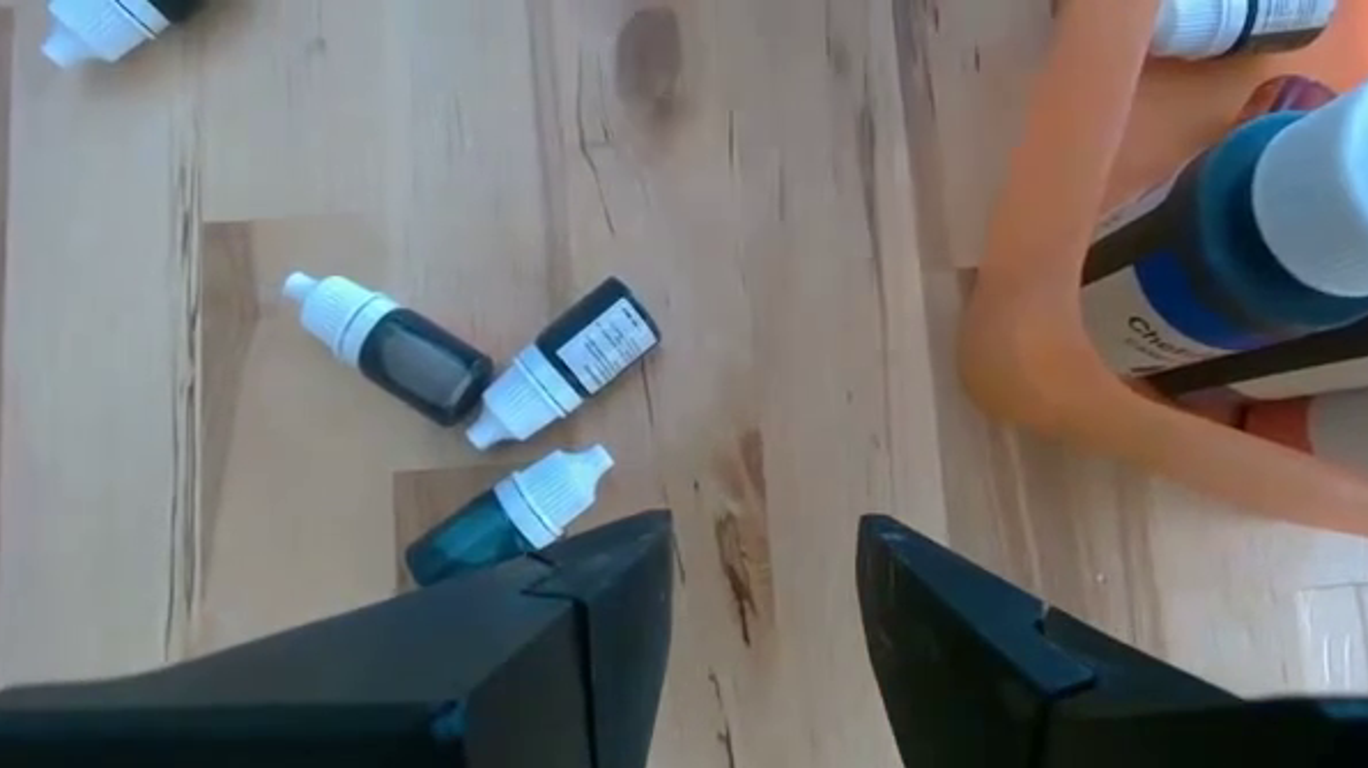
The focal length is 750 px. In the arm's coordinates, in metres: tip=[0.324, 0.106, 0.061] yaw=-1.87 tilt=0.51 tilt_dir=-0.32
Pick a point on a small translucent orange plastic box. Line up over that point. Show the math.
Small translucent orange plastic box: pixel (1120, 125)
Where the gripper would land: (748, 535)
Gap right in the image ≈ 0.061 m
Gap up in the image ≈ 0.070 m
Image right, in the arm's axes = (cos(yaw), sin(yaw)) = (cos(-1.87), sin(-1.87)) = (-0.295, -0.956)
Image up, in the arm's axes = (-sin(yaw), cos(yaw)) = (0.956, -0.295)
Move = gap right × image right + gap up × image up = 0.061 × (-0.295, -0.956) + 0.070 × (0.956, -0.295) = (0.049, -0.079) m
Goal = tip + move = (0.324, 0.106) + (0.049, -0.079) = (0.373, 0.027) m
Length of the move = √(0.049² + (-0.079)²) = 0.093 m
Lined up already (within 0.02 m)? 0.093 ≥ 0.02, so no
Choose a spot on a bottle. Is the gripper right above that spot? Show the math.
Bottle: pixel (380, 336)
Where the gripper would land: (748, 535)
Gap right in the image ≈ -0.081 m
Gap up in the image ≈ 0.042 m
Image right, in the arm's axes = (cos(yaw), sin(yaw)) = (cos(-1.87), sin(-1.87)) = (-0.295, -0.956)
Image up, in the arm's axes = (-sin(yaw), cos(yaw)) = (0.956, -0.295)
Move = gap right × image right + gap up × image up = -0.081 × (-0.295, -0.956) + 0.042 × (0.956, -0.295) = (0.064, 0.065) m
Goal = tip + move = (0.324, 0.106) + (0.064, 0.065) = (0.388, 0.171) m
Length of the move = √(0.064² + 0.065²) = 0.091 m
Lined up (within 0.02 m)? 0.091 ≥ 0.02, so no
